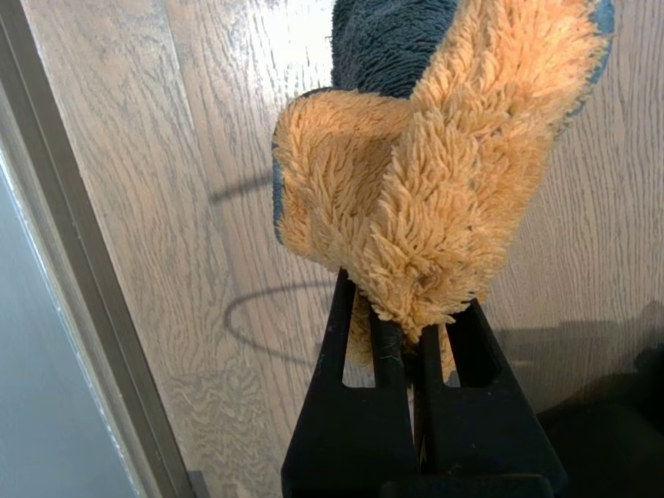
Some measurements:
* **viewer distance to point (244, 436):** 642 mm
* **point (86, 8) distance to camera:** 445 mm
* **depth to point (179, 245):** 535 mm
